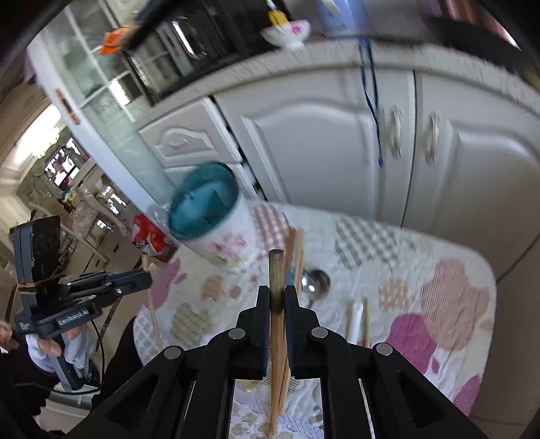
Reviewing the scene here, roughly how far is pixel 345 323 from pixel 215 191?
27.5 cm

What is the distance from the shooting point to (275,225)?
1.211ft

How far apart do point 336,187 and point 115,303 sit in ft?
5.376

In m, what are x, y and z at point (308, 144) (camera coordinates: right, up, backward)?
(0.083, 0.217, -0.434)

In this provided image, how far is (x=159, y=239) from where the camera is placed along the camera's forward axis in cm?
104.6

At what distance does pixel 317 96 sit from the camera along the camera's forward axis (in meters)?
0.321

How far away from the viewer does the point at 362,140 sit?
359 mm

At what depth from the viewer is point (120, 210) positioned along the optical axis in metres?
1.936

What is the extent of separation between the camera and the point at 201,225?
32.8cm

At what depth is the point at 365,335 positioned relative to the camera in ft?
0.716

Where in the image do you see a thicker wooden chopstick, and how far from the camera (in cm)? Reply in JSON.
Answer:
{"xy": [277, 324], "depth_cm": 11.9}

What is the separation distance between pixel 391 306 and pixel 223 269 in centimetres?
26.2

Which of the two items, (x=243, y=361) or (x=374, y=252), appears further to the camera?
(x=374, y=252)

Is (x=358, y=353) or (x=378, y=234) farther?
(x=378, y=234)

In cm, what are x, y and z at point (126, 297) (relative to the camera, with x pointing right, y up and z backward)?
(-104.3, -41.4, -118.5)

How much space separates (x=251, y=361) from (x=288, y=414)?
21.0cm

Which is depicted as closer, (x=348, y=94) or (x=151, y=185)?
(x=348, y=94)

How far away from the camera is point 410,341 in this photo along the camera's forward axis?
193mm
